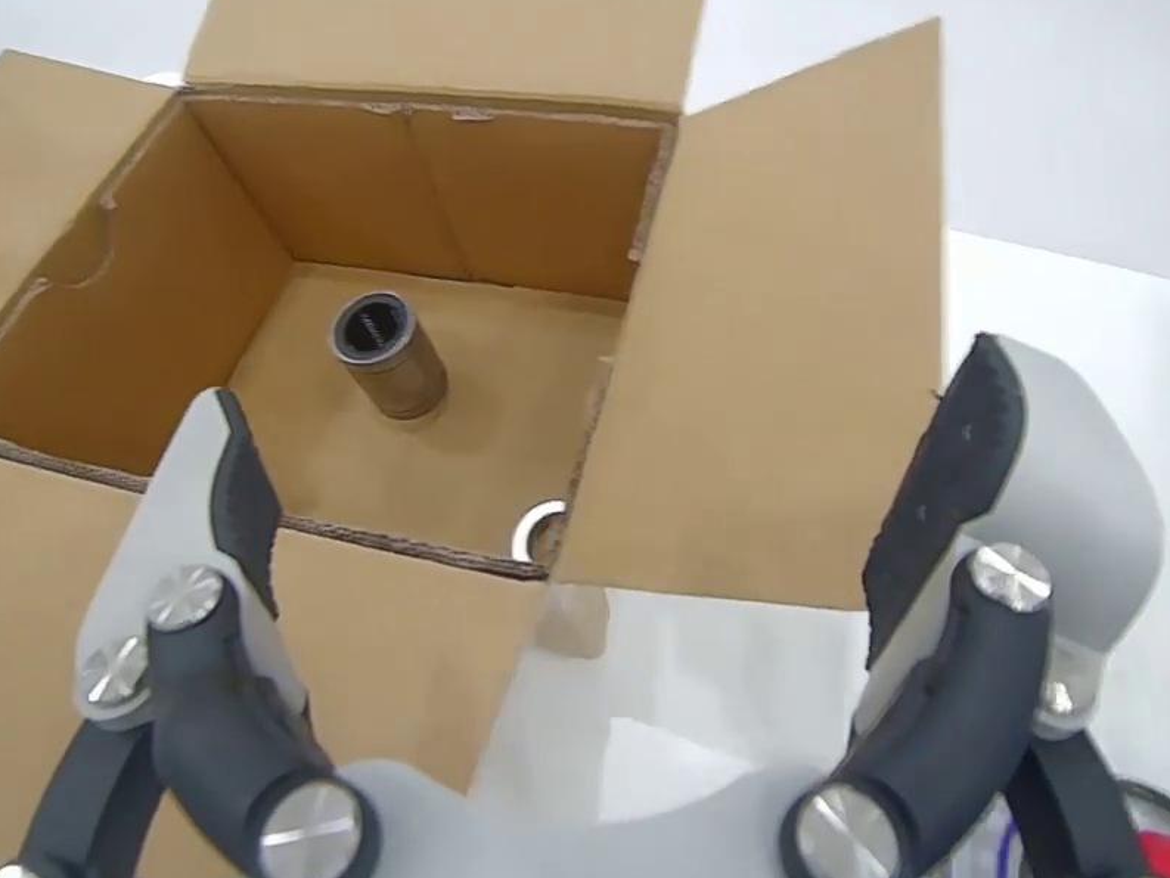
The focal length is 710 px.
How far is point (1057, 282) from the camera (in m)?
0.45
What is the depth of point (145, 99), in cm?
40.8
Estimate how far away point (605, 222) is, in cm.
42.0
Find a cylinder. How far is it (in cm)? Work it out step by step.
Position in the image: (393, 353)
Endpoints: (352, 300), (425, 415)
Size in pixels = √((425 - 352)² + (415 - 300)²) = 136 px
Real size ≈ 8.3 cm
Depth = focal length × real size / size in pixels = 710 × 8.3 / 136 = 43.3 cm
